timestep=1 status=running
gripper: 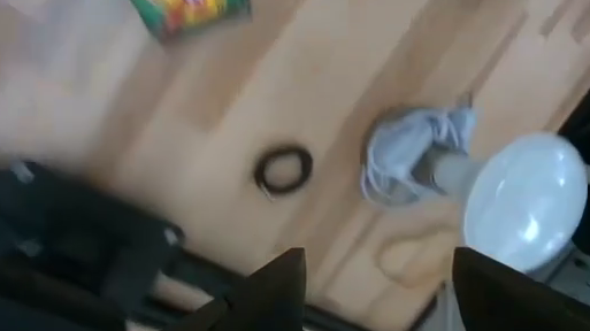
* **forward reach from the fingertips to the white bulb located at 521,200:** 12 centimetres
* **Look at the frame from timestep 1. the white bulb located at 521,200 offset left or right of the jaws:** right by 9 centimetres
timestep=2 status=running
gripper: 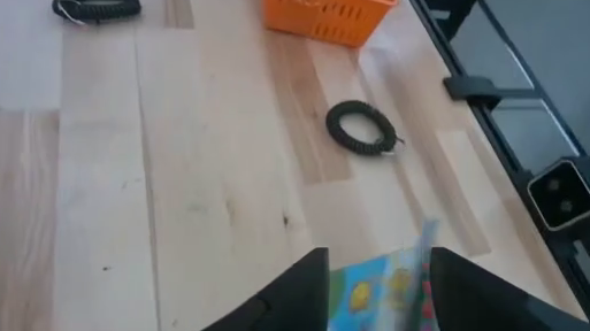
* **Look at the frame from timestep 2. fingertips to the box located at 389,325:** right by 0 centimetres, down by 2 centimetres and back by 0 centimetres
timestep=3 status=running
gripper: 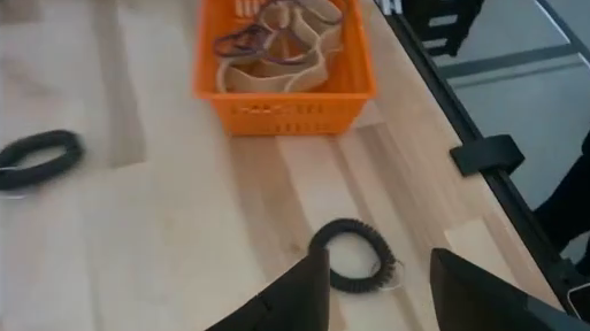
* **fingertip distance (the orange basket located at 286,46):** 23 centimetres
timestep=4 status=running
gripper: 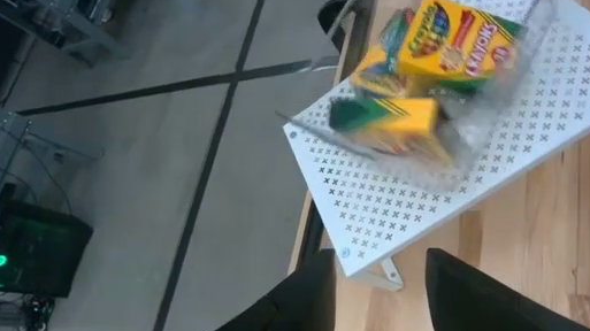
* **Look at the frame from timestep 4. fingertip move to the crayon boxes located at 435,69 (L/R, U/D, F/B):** right by 6 centimetres, up by 5 centimetres and forward by 25 centimetres
